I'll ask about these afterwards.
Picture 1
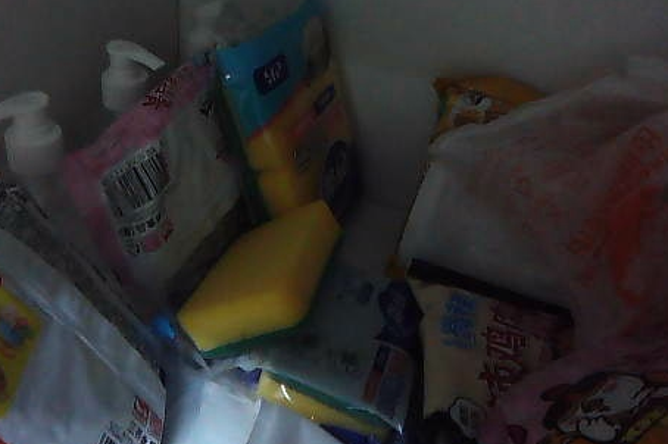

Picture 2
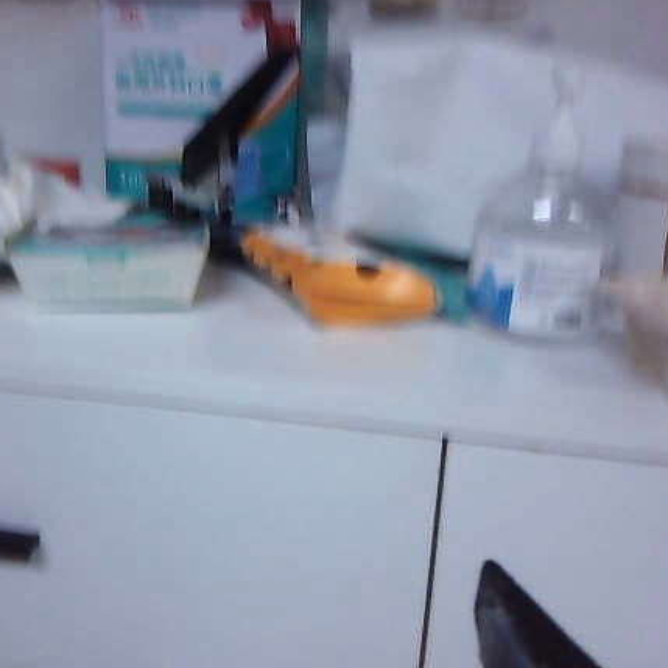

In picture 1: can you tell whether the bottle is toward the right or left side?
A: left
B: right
A

